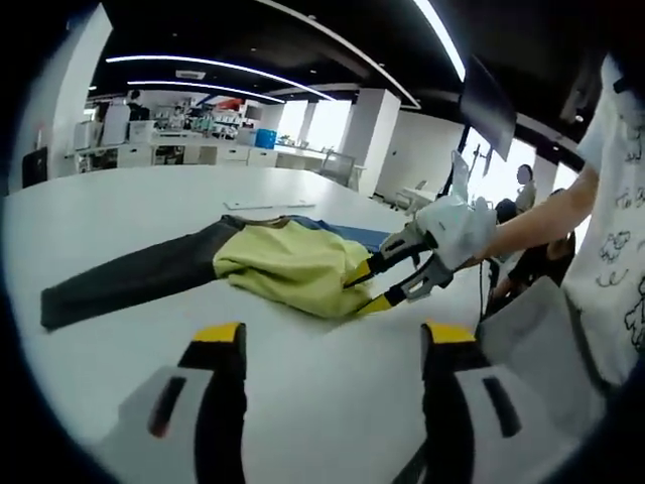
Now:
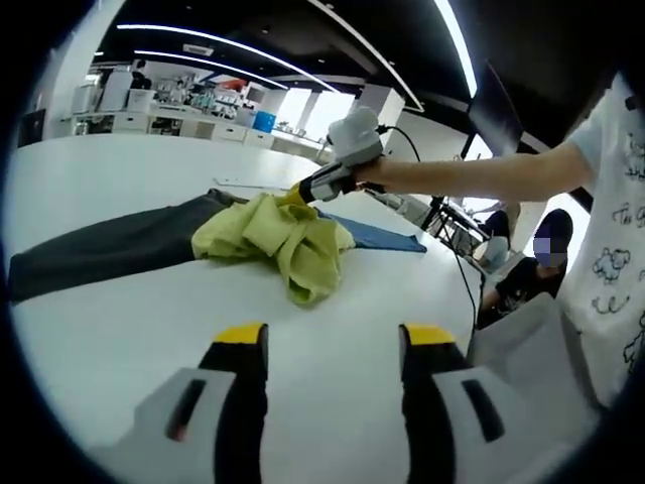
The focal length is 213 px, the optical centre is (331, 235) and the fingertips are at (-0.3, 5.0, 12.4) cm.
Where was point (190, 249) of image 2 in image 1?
[213, 271]
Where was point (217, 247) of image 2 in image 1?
[236, 267]
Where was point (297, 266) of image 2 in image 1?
[315, 281]
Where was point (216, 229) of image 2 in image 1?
[233, 251]
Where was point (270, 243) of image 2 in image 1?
[286, 260]
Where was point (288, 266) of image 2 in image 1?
[307, 281]
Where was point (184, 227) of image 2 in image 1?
[204, 252]
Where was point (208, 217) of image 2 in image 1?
[224, 241]
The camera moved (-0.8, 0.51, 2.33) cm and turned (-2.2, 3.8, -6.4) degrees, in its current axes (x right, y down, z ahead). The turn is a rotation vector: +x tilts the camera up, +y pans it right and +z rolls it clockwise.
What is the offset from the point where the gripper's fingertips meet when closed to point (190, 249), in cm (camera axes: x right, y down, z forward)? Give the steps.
Match in image 1: (213, 271)
Lens distortion: too large to triangulate
Estimated depth: about 22.0 cm
Right of the camera: about -17.4 cm
Down from the camera: about 1.7 cm
Offset = (right, down, depth) - fingertips = (-17.4, 1.7, 22.0) - (-0.3, 5.0, 12.4) = (-17.1, -3.3, 9.6) cm
Would closing now pinch that exact spot? no
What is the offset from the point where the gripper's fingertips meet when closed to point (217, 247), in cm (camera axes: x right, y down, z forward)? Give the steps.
Match in image 1: (236, 267)
Lens distortion: small
With the camera's turn undone = (236, 267) rotated by (2.2, -3.8, 6.4) degrees = (216, 248)
Parallax in x = 216 - 217 = -1 px, too small to triangulate
Estimated depth: about 23.1 cm
Right of the camera: about -13.9 cm
Down from the camera: about 1.4 cm
Offset = (right, down, depth) - fingertips = (-13.9, 1.4, 23.1) - (-0.3, 5.0, 12.4) = (-13.6, -3.6, 10.7) cm
Would closing now pinch that exact spot? no
